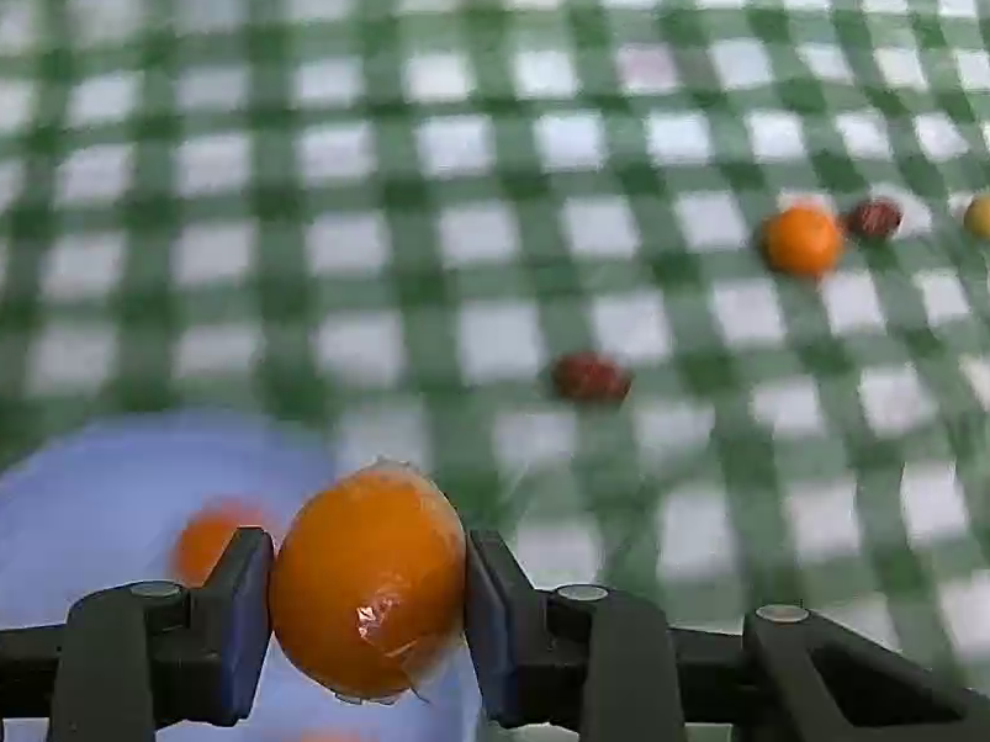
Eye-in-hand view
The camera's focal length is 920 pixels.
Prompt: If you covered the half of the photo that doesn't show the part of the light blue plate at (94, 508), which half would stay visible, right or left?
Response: left

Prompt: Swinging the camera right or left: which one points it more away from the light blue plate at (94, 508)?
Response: right

